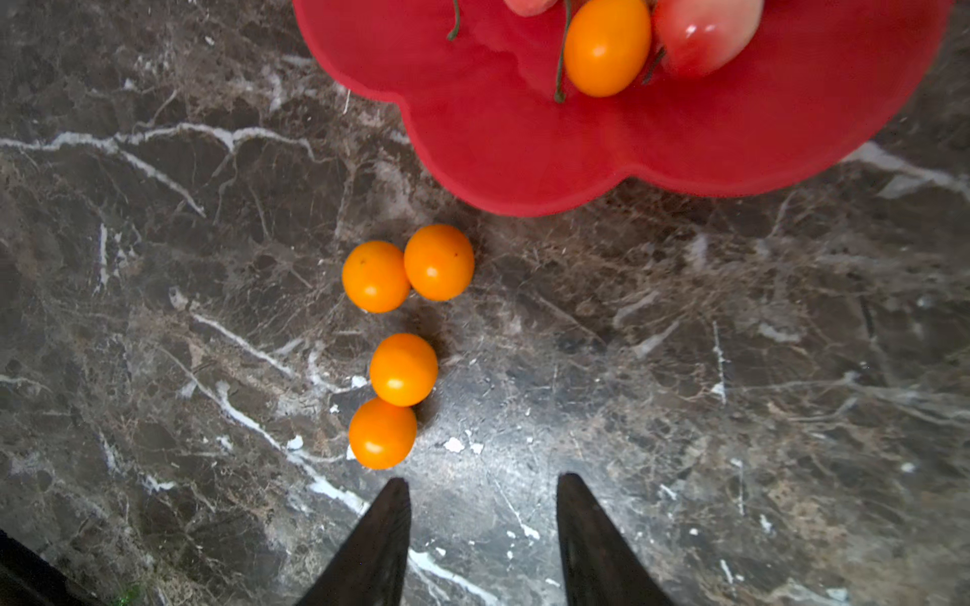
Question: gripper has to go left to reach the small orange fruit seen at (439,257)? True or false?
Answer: True

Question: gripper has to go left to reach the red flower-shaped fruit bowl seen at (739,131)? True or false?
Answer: False

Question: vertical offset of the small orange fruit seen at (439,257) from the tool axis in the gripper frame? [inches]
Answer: Up: 1.5 in

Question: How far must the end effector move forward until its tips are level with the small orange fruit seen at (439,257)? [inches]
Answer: 3.1 in

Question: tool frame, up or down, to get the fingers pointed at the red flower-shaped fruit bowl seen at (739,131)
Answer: Up

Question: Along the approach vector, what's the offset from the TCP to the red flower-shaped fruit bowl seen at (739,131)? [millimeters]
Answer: 65 mm

